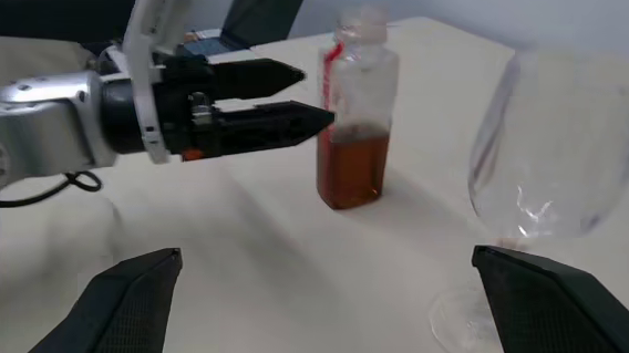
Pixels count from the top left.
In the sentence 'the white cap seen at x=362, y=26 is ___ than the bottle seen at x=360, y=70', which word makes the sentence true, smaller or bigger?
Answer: Smaller.
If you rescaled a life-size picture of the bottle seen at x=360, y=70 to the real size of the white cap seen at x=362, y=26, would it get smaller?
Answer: Yes.
